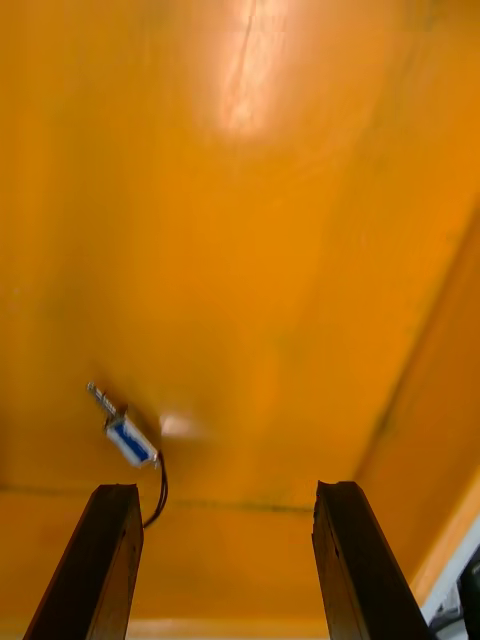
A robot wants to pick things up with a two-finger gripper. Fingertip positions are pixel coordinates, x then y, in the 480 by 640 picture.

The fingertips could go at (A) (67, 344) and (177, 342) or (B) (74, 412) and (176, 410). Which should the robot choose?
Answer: B

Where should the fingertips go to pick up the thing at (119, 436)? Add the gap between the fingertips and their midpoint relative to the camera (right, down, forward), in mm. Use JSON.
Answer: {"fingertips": [[94, 430], [152, 399]], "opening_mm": 37, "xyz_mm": [-58, 56, 211]}

